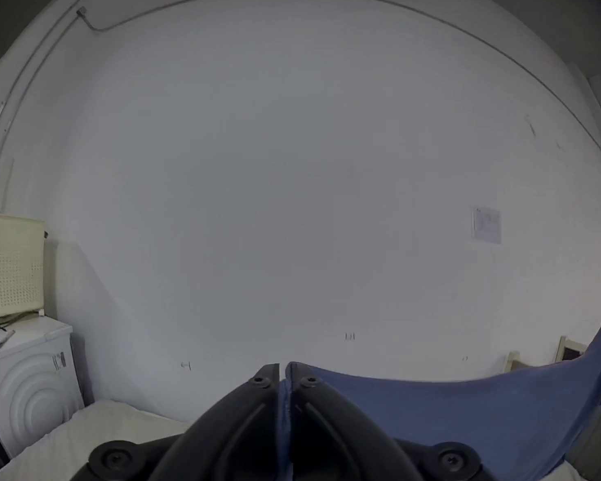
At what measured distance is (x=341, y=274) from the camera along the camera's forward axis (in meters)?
0.848

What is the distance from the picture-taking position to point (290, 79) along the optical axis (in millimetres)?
885

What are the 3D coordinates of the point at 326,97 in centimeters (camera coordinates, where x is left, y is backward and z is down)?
(-12.1, -90.1, -62.7)

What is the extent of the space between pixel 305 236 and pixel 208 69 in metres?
0.895

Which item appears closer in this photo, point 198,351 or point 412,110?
point 198,351

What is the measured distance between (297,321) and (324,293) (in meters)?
0.143

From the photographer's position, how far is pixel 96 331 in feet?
2.252

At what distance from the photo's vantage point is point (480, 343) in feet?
3.111

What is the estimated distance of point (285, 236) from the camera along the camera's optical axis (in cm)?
82.7

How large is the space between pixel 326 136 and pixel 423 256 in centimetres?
63.7

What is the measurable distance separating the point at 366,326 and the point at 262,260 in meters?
0.475

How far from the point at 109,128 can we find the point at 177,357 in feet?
3.531

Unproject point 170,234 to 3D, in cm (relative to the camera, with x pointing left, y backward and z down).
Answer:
(47.5, -76.8, -2.9)

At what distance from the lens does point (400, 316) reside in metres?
0.875

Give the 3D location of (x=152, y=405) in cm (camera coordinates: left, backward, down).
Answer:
(63.4, -68.7, 70.2)

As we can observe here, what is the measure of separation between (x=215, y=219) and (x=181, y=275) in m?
0.239

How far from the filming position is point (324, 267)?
2.756ft

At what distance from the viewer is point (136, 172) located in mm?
763

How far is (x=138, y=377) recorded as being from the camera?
0.696 m
